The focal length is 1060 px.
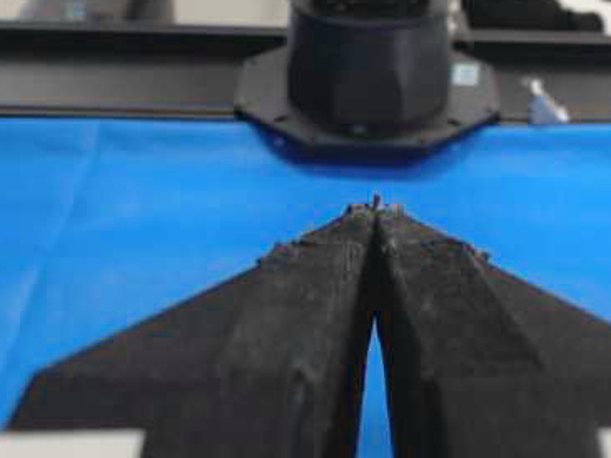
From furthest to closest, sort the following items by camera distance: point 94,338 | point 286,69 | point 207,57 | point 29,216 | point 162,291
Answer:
point 207,57 → point 286,69 → point 29,216 → point 162,291 → point 94,338

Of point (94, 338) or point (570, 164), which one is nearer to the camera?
point (94, 338)

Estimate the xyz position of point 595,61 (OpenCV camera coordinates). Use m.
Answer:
(0.249, -0.145, 0.903)

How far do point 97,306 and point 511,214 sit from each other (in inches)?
22.95

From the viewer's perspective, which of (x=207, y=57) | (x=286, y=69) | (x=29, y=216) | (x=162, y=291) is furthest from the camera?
(x=207, y=57)

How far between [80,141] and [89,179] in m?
0.06

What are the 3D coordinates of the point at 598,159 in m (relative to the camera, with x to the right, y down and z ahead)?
(0.209, -0.049, 0.750)

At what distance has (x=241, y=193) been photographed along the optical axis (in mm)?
724

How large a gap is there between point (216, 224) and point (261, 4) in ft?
2.98

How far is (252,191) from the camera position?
28.51 inches

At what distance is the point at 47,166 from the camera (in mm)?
760

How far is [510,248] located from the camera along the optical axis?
660 millimetres

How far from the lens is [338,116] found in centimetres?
76.6

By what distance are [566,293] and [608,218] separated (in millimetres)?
87

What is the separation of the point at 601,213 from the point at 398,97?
0.17 meters

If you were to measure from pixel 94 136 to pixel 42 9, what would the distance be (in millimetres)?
632

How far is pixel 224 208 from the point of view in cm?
70.7

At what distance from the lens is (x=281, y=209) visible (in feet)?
2.31

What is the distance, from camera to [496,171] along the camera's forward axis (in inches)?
29.20

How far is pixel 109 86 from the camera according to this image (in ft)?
2.85

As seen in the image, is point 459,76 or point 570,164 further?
point 459,76

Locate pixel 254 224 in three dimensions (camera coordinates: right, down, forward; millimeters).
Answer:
(-33, -3, 690)

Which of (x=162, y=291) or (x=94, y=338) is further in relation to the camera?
(x=162, y=291)
